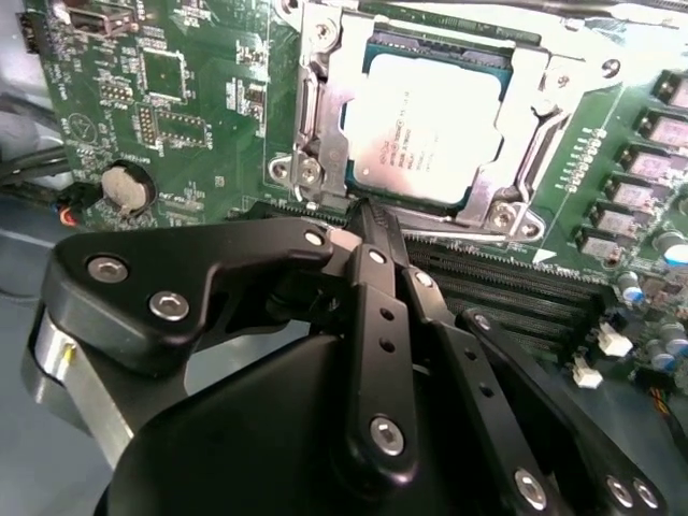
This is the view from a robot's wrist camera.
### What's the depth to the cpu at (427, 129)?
Around 13.4 cm.

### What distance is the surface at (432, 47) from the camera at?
12.3 cm or so.

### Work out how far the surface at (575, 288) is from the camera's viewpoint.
The camera is 16.2 cm from the surface at (575, 288).

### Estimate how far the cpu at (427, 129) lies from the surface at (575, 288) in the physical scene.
Looks like 8.7 cm.

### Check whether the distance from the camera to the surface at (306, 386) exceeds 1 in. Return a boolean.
True

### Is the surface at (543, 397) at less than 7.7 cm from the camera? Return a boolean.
False

